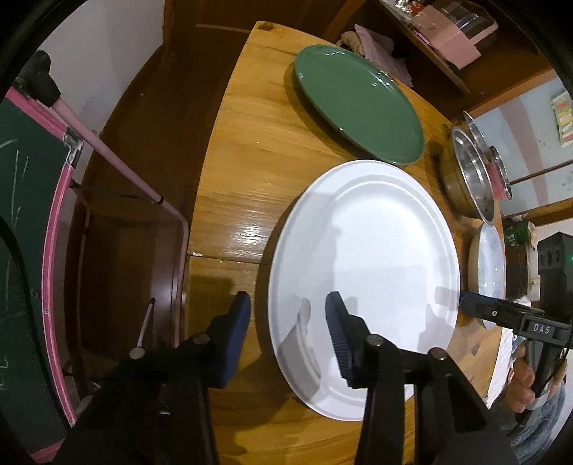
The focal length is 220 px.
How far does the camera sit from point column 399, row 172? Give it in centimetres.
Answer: 17.9 centimetres
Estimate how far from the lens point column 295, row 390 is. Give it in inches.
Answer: 4.6 inches
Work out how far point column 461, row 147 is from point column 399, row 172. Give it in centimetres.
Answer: 19.3 centimetres
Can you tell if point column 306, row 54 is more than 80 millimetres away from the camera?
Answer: Yep
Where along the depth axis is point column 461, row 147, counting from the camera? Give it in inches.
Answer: 9.3 inches
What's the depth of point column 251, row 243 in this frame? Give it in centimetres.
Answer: 14.4 centimetres
